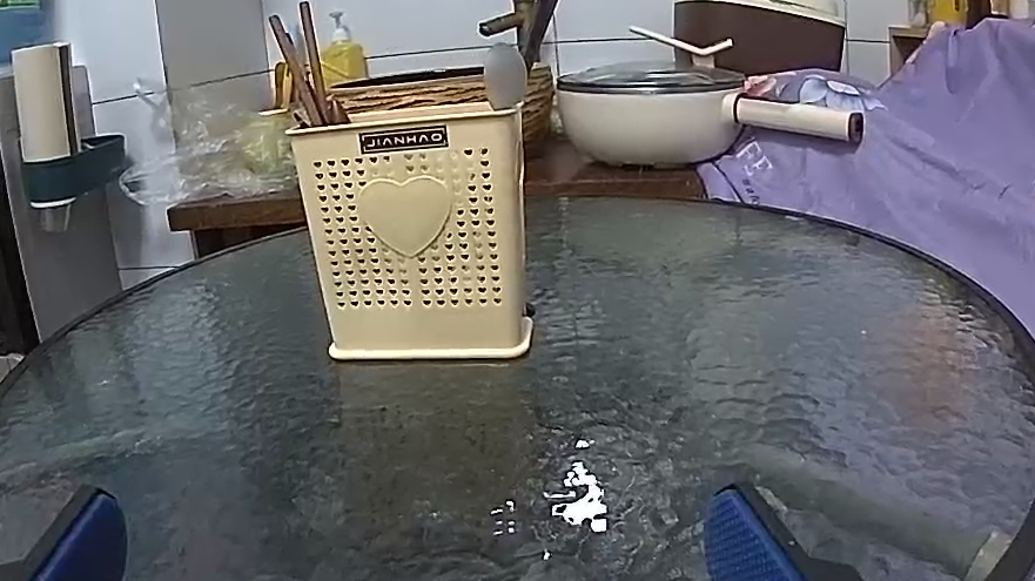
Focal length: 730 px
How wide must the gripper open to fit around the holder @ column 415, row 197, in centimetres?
Around 13.4 centimetres
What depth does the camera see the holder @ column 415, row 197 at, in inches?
Around 17.1 inches
